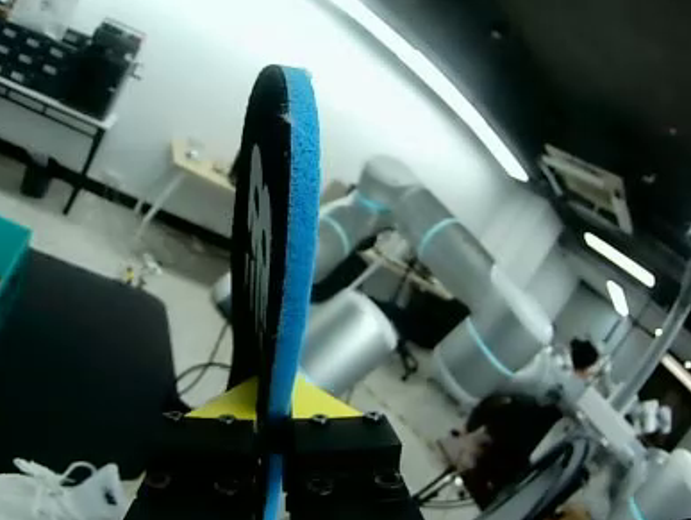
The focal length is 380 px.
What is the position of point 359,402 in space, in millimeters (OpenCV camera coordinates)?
(132, 1041, 2631)

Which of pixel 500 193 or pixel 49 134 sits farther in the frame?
pixel 500 193

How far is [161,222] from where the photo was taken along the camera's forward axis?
3104 mm

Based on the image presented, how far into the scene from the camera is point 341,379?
0.406 m

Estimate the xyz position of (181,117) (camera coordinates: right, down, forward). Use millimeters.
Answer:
(-1301, -1158, 2682)

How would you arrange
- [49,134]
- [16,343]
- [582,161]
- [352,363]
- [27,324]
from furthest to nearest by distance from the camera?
[582,161] → [49,134] → [27,324] → [16,343] → [352,363]

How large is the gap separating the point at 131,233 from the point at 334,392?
109.55 inches

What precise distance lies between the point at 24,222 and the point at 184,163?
4.025 feet

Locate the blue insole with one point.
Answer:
(277, 243)

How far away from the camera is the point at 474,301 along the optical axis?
54.0cm

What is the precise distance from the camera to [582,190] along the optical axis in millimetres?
3475

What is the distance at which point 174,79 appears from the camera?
98.54 inches

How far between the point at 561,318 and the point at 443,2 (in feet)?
19.862

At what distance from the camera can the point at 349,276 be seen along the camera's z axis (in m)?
2.058

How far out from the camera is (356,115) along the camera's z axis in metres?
3.378

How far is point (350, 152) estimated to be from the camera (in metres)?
3.542

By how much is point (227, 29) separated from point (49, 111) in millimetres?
1618

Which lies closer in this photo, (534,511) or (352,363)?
(352,363)
